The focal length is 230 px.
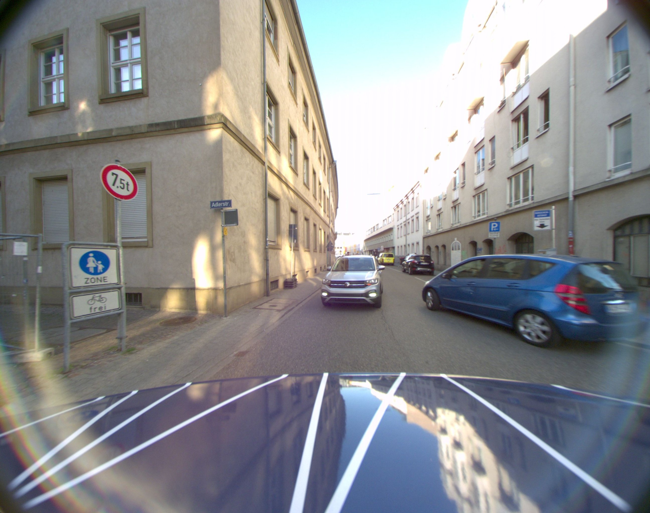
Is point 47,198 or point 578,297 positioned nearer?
point 578,297

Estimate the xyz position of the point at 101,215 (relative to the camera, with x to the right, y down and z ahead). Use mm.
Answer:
(-6490, -1248, 6603)

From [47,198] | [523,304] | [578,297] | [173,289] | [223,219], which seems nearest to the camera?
[578,297]

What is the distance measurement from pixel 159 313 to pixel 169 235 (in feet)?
7.13

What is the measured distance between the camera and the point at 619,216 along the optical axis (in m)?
6.35

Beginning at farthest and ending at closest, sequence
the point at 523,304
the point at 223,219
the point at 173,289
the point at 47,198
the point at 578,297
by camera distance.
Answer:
the point at 47,198 > the point at 173,289 > the point at 223,219 > the point at 523,304 > the point at 578,297

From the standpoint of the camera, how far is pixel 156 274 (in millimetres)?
6353

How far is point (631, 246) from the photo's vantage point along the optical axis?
20.3ft

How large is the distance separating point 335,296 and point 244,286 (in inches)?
115

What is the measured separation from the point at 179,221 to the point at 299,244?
24.3 ft

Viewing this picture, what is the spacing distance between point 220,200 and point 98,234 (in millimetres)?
4112

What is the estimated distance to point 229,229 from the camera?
18.6 feet

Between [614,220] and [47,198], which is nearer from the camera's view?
[614,220]

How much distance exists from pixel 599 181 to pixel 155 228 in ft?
42.7

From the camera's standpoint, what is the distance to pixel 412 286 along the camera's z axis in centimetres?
1241

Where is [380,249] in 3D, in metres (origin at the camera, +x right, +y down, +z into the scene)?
(12.49, -2.16, 52.21)

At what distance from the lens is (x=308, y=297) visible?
926cm

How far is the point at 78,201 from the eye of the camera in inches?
266

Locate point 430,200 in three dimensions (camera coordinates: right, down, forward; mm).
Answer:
(10491, -5943, 23001)

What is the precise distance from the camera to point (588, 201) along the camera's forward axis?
7229 millimetres

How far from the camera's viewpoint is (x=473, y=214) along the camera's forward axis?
14408 mm

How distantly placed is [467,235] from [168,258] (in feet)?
54.2
